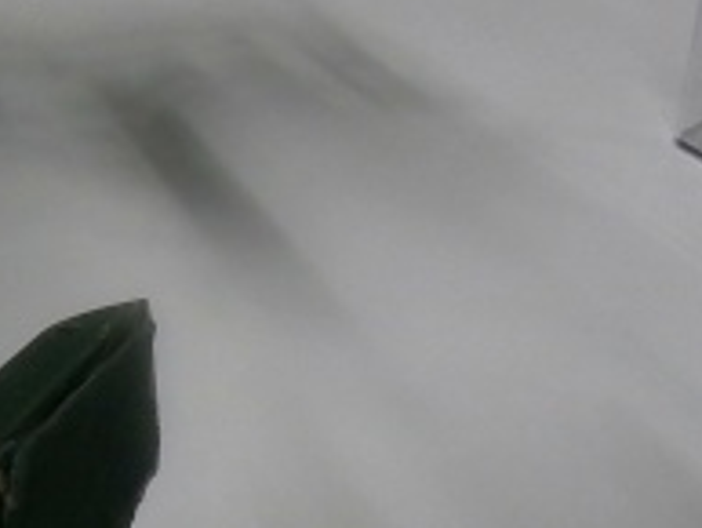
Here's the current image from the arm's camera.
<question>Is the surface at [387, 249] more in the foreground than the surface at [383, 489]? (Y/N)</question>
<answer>N</answer>
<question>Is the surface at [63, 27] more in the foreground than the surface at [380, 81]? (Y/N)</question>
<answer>N</answer>
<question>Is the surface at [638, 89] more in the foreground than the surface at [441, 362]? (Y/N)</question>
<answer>N</answer>
